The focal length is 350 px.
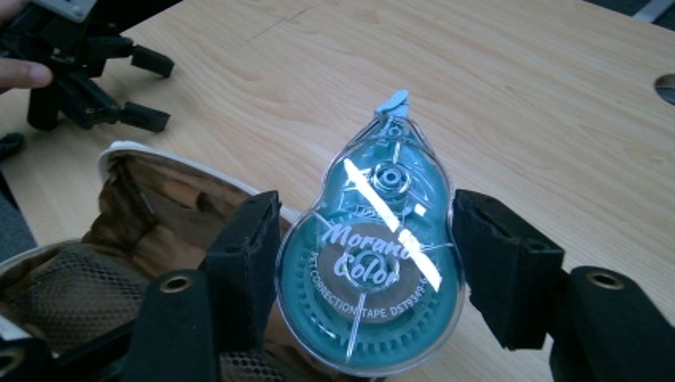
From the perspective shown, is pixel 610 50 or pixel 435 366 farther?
pixel 610 50

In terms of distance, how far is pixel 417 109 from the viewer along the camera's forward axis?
0.34 m

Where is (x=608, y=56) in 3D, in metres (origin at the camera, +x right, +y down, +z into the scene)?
(0.282, -0.139, 0.356)

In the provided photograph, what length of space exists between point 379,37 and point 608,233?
0.985 ft

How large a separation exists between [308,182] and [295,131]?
6.2cm

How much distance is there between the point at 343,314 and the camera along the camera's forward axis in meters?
0.09

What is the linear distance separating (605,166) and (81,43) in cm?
47.5

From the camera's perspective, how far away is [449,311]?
3.38 inches

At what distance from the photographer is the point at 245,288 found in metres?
0.07

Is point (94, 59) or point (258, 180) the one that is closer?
point (258, 180)

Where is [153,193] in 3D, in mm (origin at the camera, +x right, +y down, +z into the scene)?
(-125, 2, 236)

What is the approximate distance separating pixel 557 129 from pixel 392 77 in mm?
165

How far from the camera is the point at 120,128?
36.2cm

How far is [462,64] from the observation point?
1.209 ft

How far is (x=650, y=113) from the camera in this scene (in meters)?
0.31

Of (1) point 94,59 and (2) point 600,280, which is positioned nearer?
(2) point 600,280

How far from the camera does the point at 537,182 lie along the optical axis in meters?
0.28

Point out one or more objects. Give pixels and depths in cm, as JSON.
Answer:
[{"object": "teal correction tape dispenser", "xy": [374, 255], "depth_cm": 8.8}]
